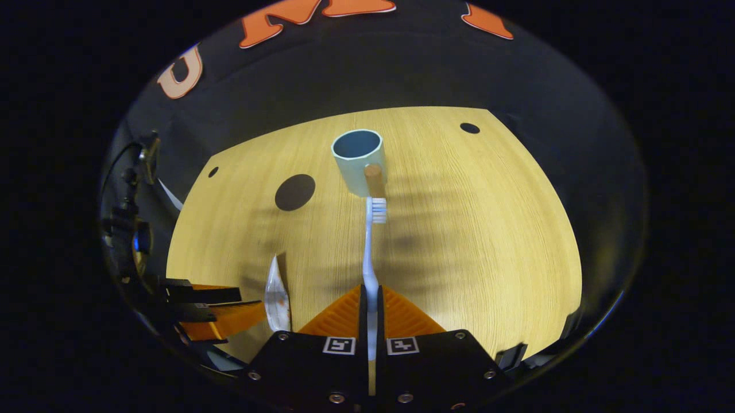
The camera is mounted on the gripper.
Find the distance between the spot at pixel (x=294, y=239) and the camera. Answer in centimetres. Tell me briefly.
Roughly 26.7 centimeters from the viewpoint.
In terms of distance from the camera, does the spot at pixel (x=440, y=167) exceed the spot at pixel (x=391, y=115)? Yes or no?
no
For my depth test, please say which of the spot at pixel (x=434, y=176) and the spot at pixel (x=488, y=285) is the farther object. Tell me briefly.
The farther one is the spot at pixel (x=434, y=176).
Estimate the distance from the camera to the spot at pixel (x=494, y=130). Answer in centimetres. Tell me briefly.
Close to 36.9 centimeters.
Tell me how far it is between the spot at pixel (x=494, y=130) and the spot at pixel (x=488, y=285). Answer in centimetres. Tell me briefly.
Estimated: 44.5 centimeters.
